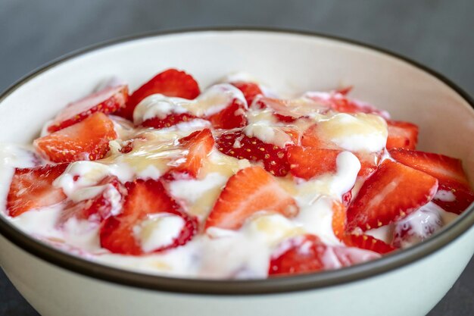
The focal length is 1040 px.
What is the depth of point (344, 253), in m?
0.308
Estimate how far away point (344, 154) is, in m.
0.345
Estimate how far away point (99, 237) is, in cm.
32.2
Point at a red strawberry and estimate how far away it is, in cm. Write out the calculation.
Pixel: (140, 212)
Edge pixels: (100, 236), (177, 204)
Size in the image = √((177 − 100)² + (236 − 204)²) = 83 px
Actual size ≈ 2.6 cm
Distance from the camera = focal length × actual size / size in the image = 1040 × 2.6 / 83 = 32.6 cm
